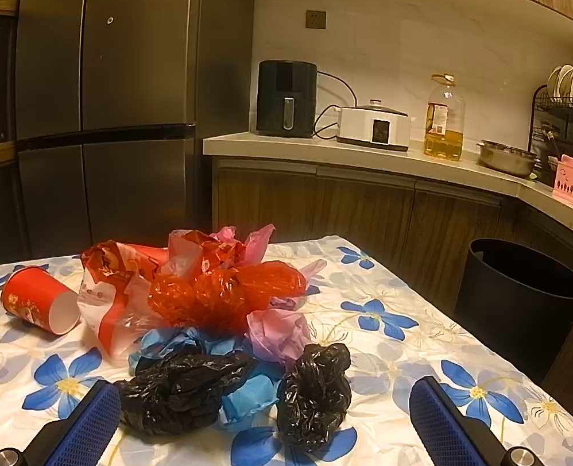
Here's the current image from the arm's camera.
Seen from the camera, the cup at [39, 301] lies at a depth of 12.0 inches.
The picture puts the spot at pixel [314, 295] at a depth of 18.3 inches.
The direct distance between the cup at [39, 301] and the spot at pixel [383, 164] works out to 35.8 inches.
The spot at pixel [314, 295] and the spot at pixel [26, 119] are 46.3 inches apart.
